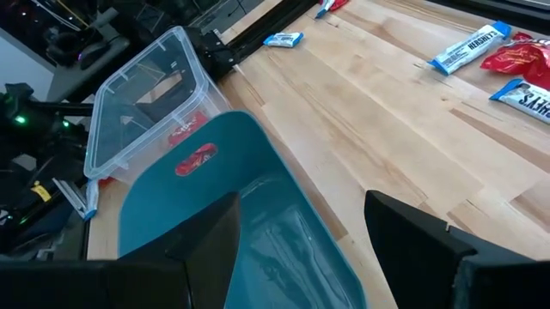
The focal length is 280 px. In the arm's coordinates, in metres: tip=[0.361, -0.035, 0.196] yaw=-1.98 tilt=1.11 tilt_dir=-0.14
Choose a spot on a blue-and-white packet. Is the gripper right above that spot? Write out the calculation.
Blue-and-white packet: at (457, 56)
Going straight down, the gripper lands at: (398, 303)
Offset right in the picture ≈ 0.141 m
Offset up in the picture ≈ 0.261 m
Picture right, in the arm's axes = (cos(yaw), sin(yaw)) = (cos(-1.98), sin(-1.98)) = (-0.398, -0.917)
Picture up, in the arm's axes = (-sin(yaw), cos(yaw)) = (0.917, -0.398)
Move = offset right * picture right + offset up * picture up = 0.141 * (-0.398, -0.917) + 0.261 * (0.917, -0.398) = (0.183, -0.233) m
Target = tip + move = (0.361, -0.035) + (0.183, -0.233) = (0.544, -0.268) m
Distance to move = sqrt(0.183^2 + (-0.233)^2) = 0.296 m
Lined up (within 0.02 m)? 0.296 >= 0.02, so no
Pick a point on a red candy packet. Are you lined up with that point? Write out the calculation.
Red candy packet: at (522, 57)
Going straight down, the gripper lands at: (398, 303)
Offset right in the picture ≈ 0.191 m
Offset up in the picture ≈ 0.222 m
Picture right, in the arm's axes = (cos(yaw), sin(yaw)) = (cos(-1.98), sin(-1.98)) = (-0.398, -0.917)
Picture up, in the arm's axes = (-sin(yaw), cos(yaw)) = (0.917, -0.398)
Move = offset right * picture right + offset up * picture up = 0.191 * (-0.398, -0.917) + 0.222 * (0.917, -0.398) = (0.128, -0.264) m
Target = tip + move = (0.361, -0.035) + (0.128, -0.264) = (0.489, -0.299) m
Distance to move = sqrt(0.128^2 + (-0.264)^2) = 0.293 m
Lined up (within 0.02 m)? 0.293 >= 0.02, so no
